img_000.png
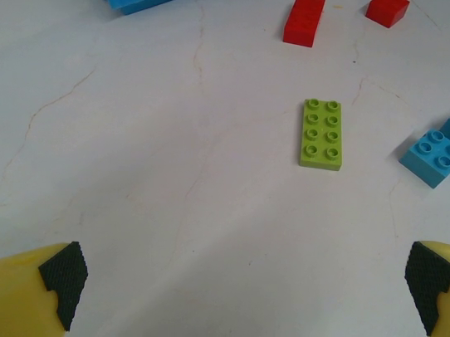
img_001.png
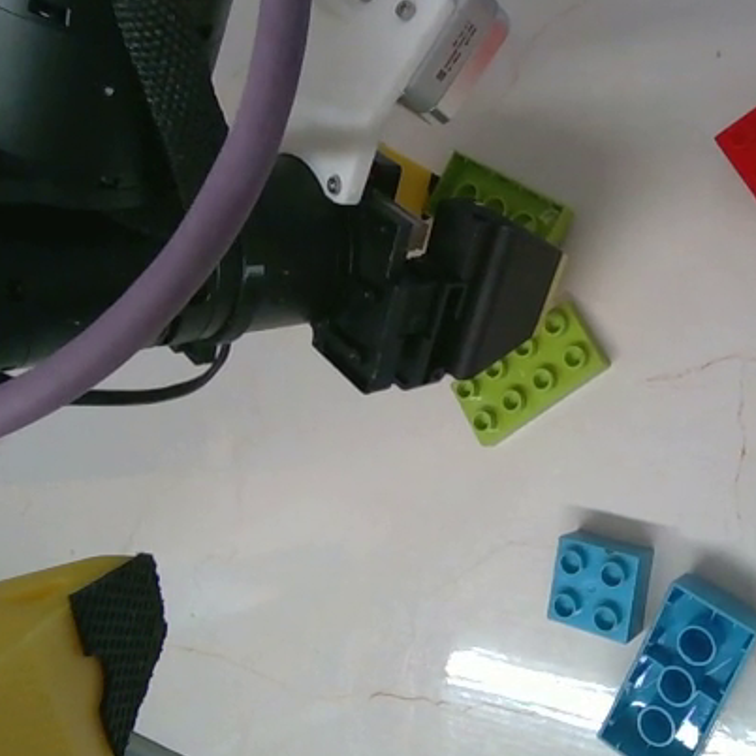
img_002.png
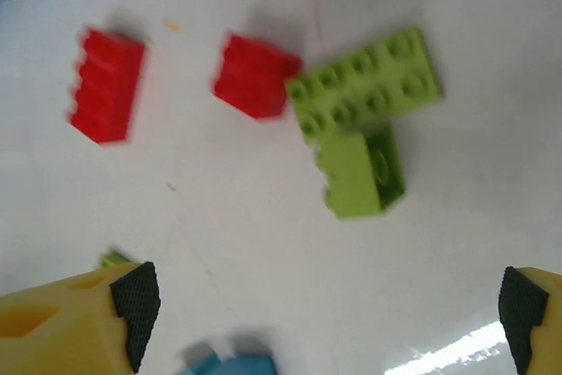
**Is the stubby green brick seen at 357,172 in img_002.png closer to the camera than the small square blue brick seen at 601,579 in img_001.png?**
yes

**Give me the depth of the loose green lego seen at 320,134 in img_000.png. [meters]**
approximately 0.264 m

